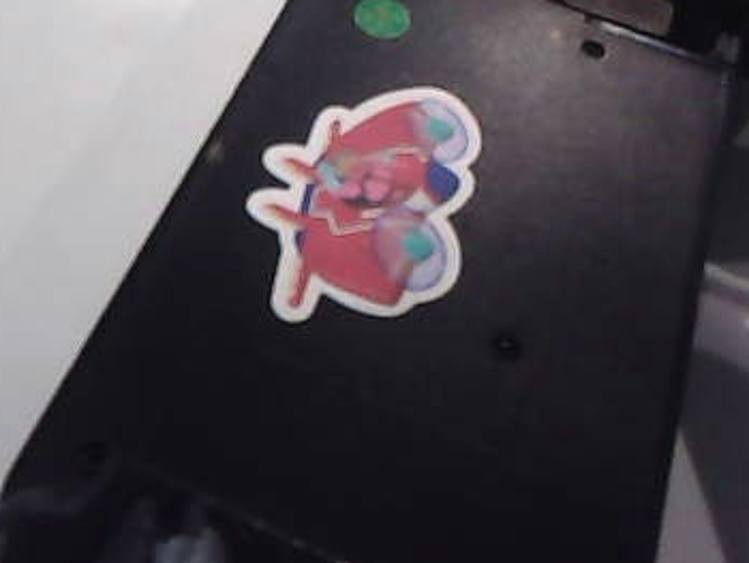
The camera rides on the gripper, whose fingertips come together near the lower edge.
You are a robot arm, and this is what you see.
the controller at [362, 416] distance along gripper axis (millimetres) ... 31
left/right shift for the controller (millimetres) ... right 23
